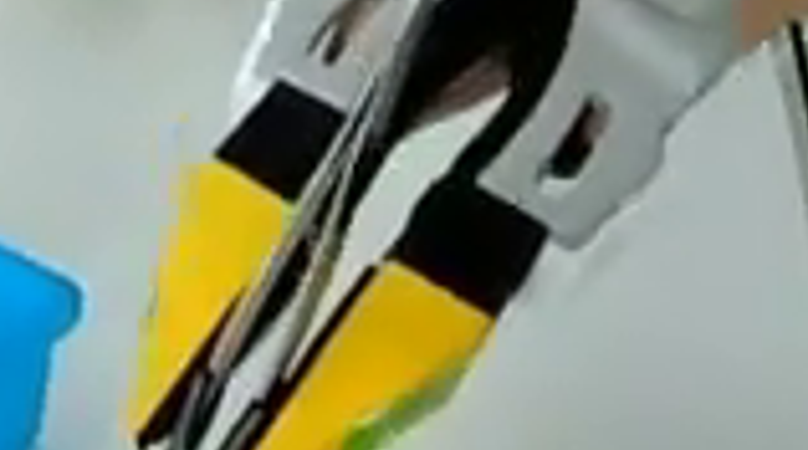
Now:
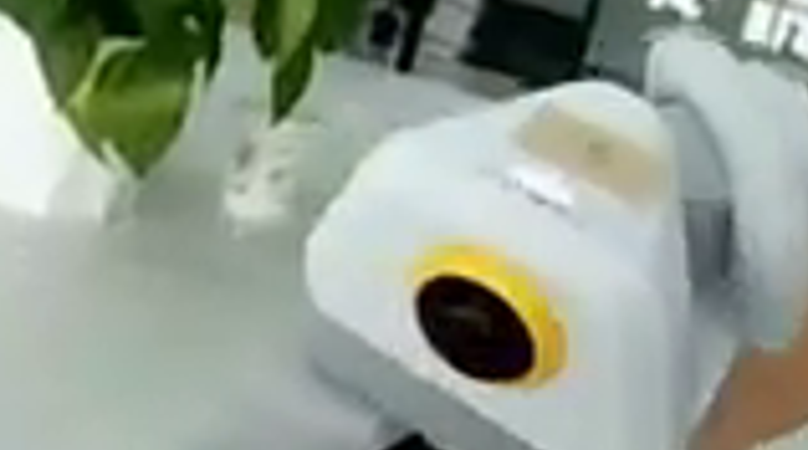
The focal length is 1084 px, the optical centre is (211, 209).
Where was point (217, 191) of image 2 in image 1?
out of view
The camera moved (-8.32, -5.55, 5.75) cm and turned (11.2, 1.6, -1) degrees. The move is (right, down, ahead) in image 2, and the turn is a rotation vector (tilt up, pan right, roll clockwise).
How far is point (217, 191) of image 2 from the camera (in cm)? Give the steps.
Same point in image 1: out of view, so can't triangulate
Depth by eye ≈ 86.0 cm
